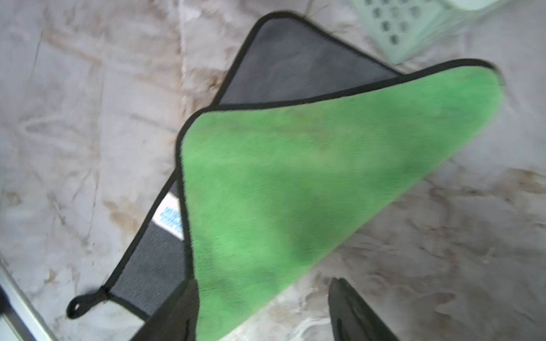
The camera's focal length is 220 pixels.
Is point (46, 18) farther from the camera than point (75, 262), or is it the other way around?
point (46, 18)
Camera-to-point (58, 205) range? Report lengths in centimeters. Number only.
19.7
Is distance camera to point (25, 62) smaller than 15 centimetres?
No
